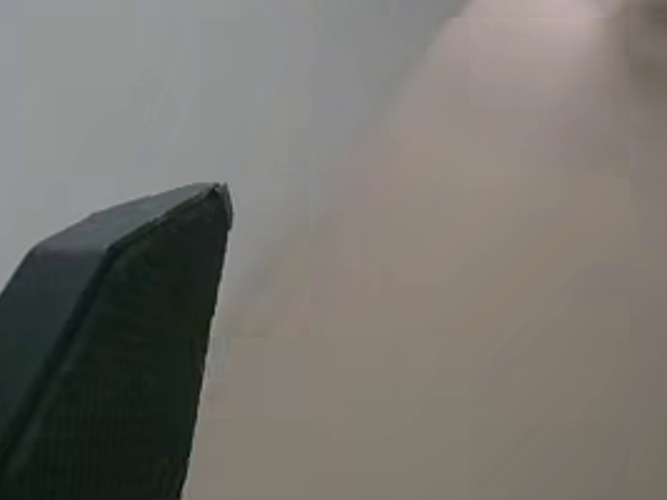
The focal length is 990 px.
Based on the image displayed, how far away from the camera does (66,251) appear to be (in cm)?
7.9

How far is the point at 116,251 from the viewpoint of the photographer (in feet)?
0.26

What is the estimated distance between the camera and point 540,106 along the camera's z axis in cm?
38.0

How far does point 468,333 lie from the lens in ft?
1.06

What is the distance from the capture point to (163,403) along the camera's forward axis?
83mm

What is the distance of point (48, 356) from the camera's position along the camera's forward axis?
68 mm

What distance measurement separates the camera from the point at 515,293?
31.5 cm

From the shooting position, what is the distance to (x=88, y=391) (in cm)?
7.1

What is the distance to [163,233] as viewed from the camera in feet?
0.28
